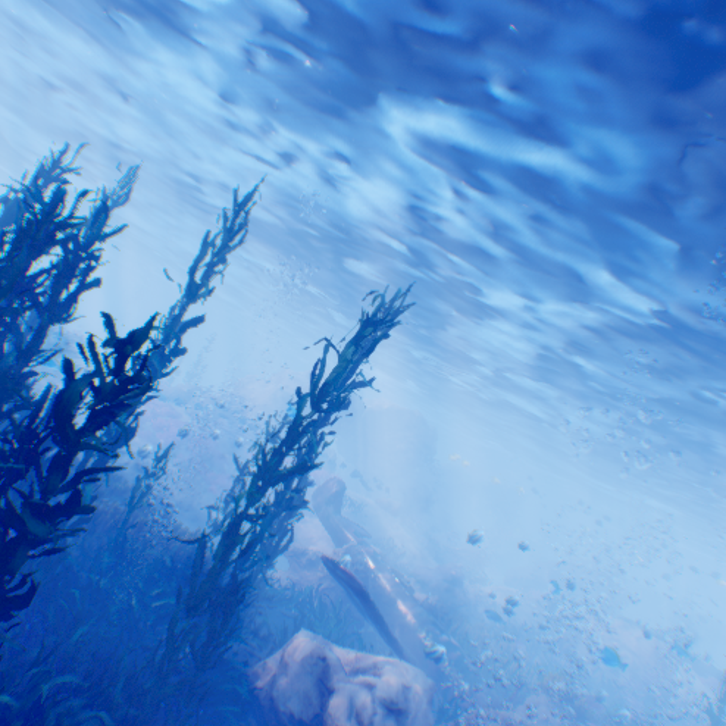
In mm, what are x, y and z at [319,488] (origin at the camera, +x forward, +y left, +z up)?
(21443, 2065, -5819)

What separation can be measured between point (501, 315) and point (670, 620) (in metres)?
44.8

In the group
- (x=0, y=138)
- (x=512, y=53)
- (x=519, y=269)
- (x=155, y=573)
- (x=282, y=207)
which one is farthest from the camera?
(x=0, y=138)

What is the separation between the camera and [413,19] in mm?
8765

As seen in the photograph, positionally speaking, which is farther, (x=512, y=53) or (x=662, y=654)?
(x=662, y=654)

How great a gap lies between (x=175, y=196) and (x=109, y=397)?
79.0 feet

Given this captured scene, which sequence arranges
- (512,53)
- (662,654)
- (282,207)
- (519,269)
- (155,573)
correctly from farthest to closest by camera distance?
(662,654) > (282,207) > (519,269) > (155,573) > (512,53)

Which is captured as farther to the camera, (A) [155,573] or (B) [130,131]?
(B) [130,131]

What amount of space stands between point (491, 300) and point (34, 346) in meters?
15.9

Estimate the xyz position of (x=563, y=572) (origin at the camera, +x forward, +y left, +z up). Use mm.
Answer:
(38676, -16147, -17062)

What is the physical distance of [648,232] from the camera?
11.1 metres

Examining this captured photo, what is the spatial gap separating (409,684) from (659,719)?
1998cm

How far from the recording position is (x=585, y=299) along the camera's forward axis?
15.3 m

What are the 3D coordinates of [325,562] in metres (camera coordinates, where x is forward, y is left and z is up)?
(12.04, 1.01, -5.19)

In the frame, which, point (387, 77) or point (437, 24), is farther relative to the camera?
point (387, 77)

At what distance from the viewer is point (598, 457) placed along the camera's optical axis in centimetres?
3671

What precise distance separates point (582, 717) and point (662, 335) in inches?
484

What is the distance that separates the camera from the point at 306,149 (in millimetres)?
14653

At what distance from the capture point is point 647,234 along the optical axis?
11.2m

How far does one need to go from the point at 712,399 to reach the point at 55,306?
805 inches

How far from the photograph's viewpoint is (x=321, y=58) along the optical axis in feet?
35.2

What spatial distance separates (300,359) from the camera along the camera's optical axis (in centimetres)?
7701

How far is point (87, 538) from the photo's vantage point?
9.87 meters
